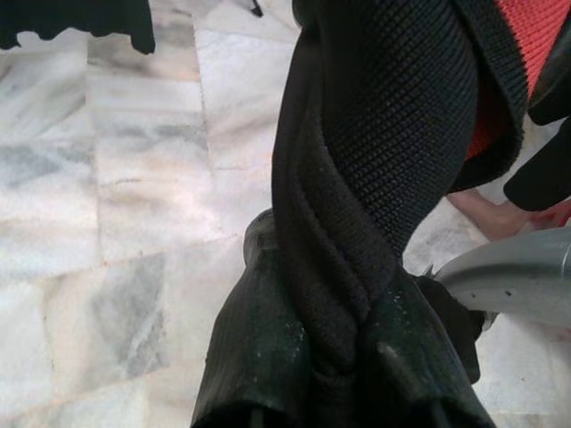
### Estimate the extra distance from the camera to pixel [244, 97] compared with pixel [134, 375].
~11.0 inches

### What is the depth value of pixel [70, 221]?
~32.1 inches

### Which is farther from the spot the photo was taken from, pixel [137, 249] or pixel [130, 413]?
Pixel [137, 249]

